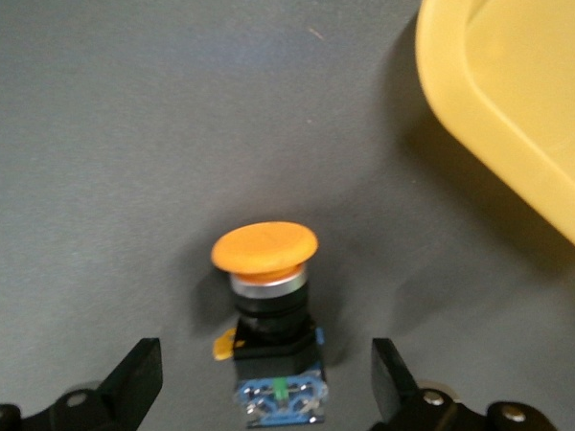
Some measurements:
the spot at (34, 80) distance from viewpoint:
5.6 inches
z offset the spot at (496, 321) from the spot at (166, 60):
1.2 inches
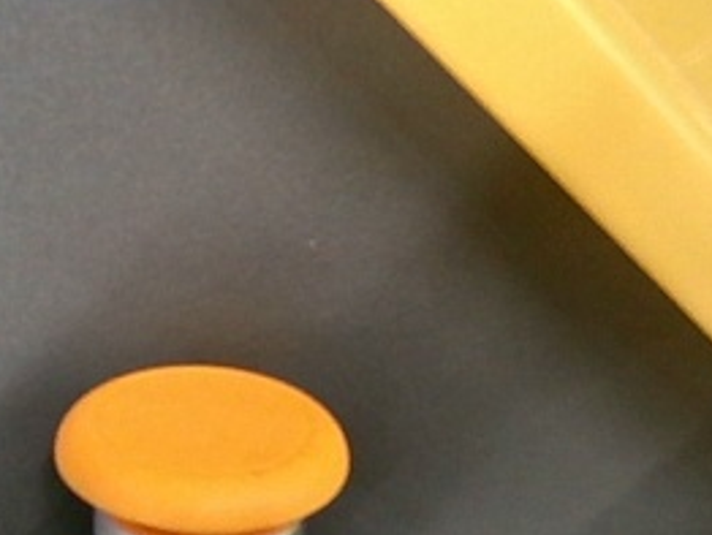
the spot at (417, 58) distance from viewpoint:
6.0 inches
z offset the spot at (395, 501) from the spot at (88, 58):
1.2 inches
